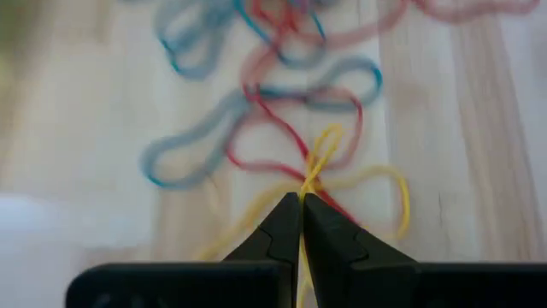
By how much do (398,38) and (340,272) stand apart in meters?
0.163

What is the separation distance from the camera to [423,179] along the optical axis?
0.155 meters

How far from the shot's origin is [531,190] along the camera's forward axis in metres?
0.152

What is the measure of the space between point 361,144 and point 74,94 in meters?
0.183

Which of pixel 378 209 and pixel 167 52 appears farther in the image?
pixel 167 52

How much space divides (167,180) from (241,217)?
1.92 inches

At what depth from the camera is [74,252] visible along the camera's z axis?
0.513ft

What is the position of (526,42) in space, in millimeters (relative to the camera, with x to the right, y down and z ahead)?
(154, -70, 169)

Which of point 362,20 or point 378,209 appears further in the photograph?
point 362,20

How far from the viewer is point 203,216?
157 millimetres

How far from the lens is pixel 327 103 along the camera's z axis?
0.167 m

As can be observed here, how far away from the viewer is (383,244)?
66 mm

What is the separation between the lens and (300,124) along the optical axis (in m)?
0.165

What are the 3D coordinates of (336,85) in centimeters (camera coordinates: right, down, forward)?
(3.7, -4.3, 16.9)

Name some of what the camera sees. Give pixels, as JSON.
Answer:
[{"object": "yellow band", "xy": [317, 163]}]

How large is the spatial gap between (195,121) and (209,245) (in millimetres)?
73

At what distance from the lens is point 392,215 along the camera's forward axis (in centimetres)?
15.2
